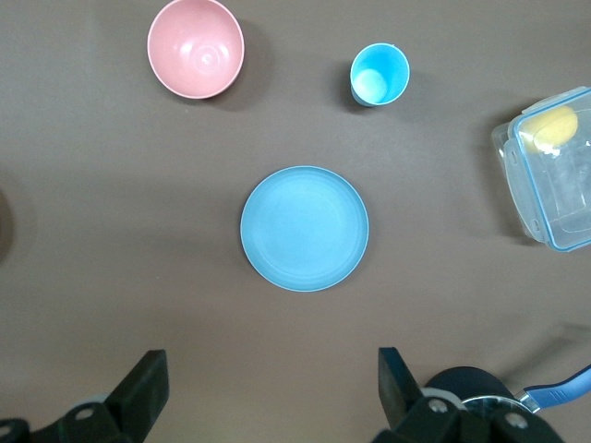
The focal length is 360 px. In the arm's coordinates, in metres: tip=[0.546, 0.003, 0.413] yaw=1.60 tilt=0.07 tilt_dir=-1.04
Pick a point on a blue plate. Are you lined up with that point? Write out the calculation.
Blue plate: at (305, 225)
Where the gripper would land: (303, 222)
Gap right in the image ≈ 0.003 m
Gap up in the image ≈ -0.005 m
Image right, in the arm's axes = (cos(yaw), sin(yaw)) = (cos(1.60), sin(1.60)) = (-0.029, 1.000)
Image up, in the arm's axes = (-sin(yaw), cos(yaw)) = (-1.000, -0.029)
Move = gap right · image right + gap up · image up = 0.003 · (-0.029, 1.000) + (-0.005) · (-1.000, -0.029) = (0.005, 0.003) m
Goal = tip + move = (0.546, 0.003) + (0.005, 0.003) = (0.551, 0.006) m
Length of the move = √(0.005² + 0.003²) = 0.006 m
Lined up (within 0.02 m)? 0.006 < 0.02, so yes
